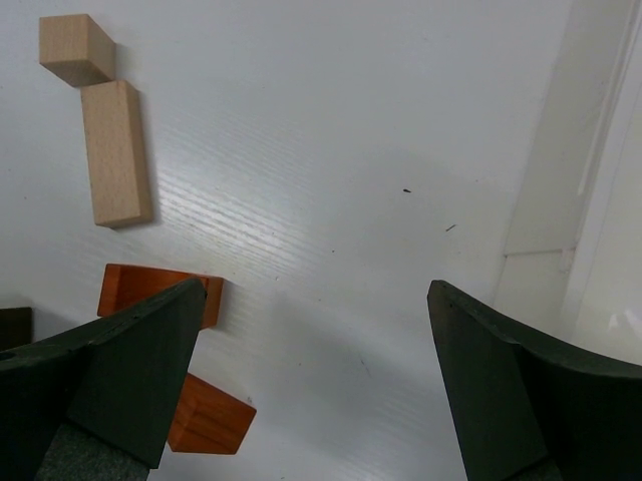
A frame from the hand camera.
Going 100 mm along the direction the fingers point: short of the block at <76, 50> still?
Yes
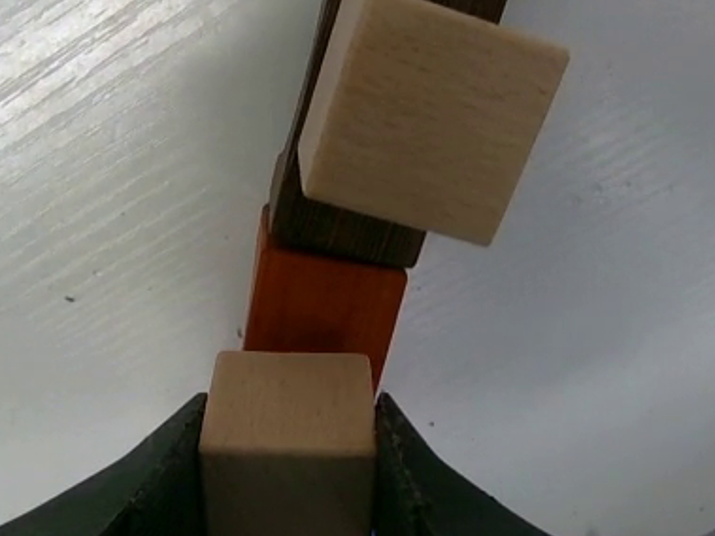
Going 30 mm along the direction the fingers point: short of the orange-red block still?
No
